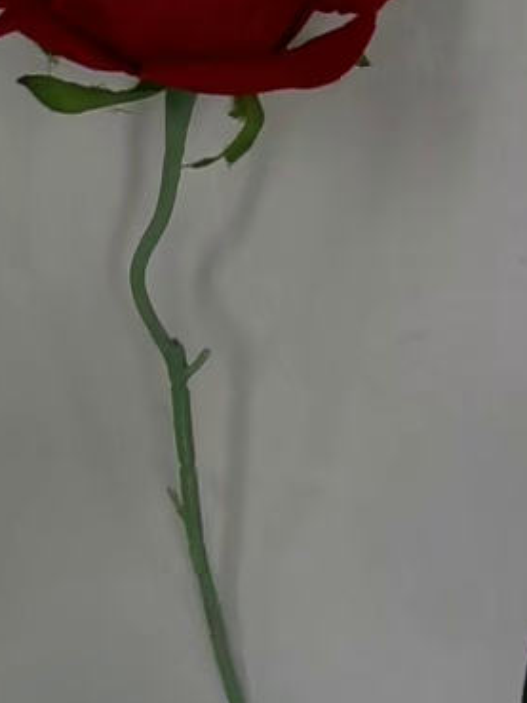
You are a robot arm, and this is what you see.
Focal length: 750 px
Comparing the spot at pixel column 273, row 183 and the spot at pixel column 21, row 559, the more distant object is the spot at pixel column 21, row 559.
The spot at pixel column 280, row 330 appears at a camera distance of 0.23 m.
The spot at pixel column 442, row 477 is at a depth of 0.25 m.
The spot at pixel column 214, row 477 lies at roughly 0.26 m from the camera.
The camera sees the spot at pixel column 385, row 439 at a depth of 0.25 m.
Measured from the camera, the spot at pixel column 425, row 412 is 0.24 m away.
